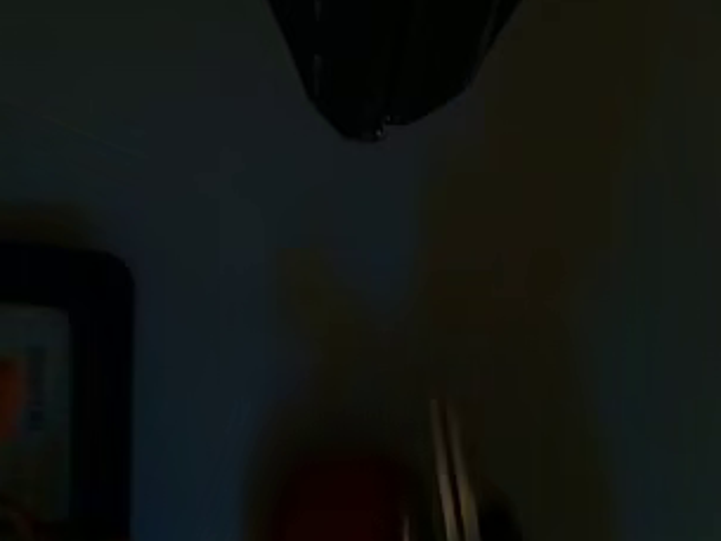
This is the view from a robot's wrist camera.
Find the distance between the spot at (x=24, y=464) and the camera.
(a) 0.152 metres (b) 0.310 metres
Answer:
(a) 0.152 metres
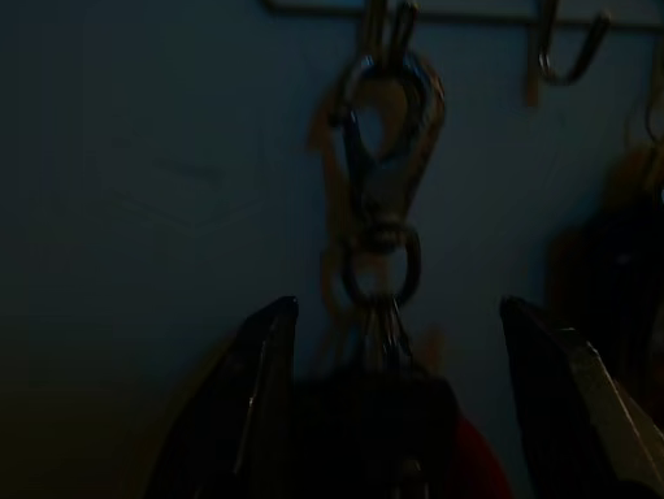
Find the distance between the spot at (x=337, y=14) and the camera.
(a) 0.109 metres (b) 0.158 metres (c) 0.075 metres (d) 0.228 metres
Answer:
(a) 0.109 metres
